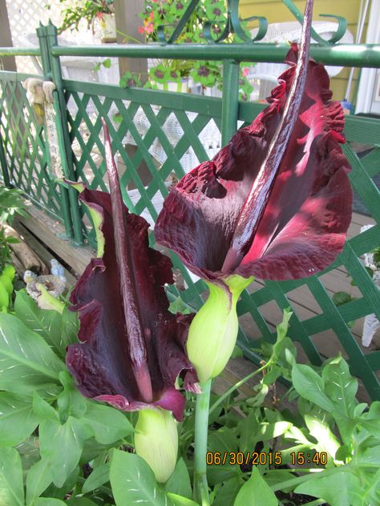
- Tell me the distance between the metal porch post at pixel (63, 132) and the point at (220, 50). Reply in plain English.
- Straight-line distance, the metal porch post at pixel (63, 132) to the point at (220, 50): 0.90 m.
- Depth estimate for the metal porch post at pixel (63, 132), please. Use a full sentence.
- In this image, the depth of the metal porch post at pixel (63, 132) is roughly 2.10 m.
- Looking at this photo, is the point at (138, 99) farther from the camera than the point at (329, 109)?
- yes
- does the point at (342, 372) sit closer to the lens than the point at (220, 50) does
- yes
